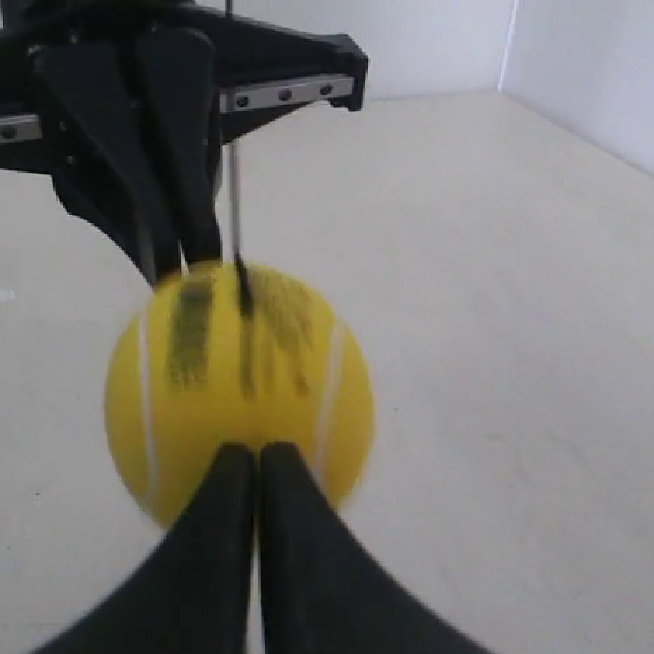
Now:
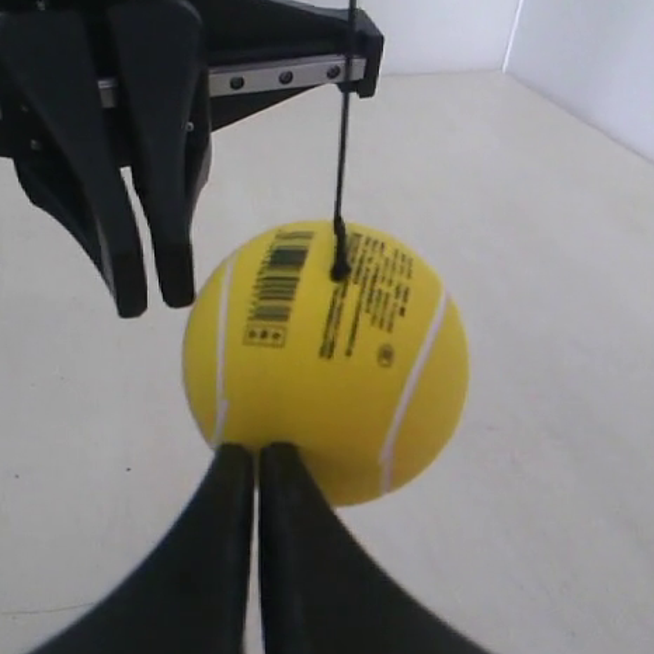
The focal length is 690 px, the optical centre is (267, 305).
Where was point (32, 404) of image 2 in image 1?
[50, 425]
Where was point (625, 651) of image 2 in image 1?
[630, 646]
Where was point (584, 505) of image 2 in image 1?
[587, 507]
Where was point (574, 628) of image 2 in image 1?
[580, 624]
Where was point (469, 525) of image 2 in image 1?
[475, 529]
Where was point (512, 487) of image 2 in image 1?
[517, 491]
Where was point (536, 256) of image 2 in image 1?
[536, 267]
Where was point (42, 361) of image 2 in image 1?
[59, 383]
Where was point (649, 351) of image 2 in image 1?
[648, 356]
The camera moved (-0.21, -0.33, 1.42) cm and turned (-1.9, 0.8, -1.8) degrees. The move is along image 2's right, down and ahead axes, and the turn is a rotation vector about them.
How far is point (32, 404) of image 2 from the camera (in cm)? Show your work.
Match in image 1: (50, 425)
Lens distortion: small
With the camera's turn undone = (50, 425) rotated by (1.9, -0.8, 1.8) degrees = (37, 395)
Parallax in y = 395 - 404 = -9 px, too small to triangulate
Estimated depth ≈ 38.2 cm
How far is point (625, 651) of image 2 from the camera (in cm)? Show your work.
Match in image 1: (630, 646)
Lens distortion: small
With the camera's turn undone = (630, 646) rotated by (1.9, -0.8, 1.8) degrees = (602, 626)
Parallax in y = 626 - 651 = -25 px
Pixels from centre = 626 - 305 = 321 px
Depth = (focal length × move down - pixels from centre × move ahead) / parallax = (690 × (-0.33) - 321 × 1.42) / (-25) = (-227.7 - 455.82) / (-25) = -683.52 / (-25) = 27.3 cm
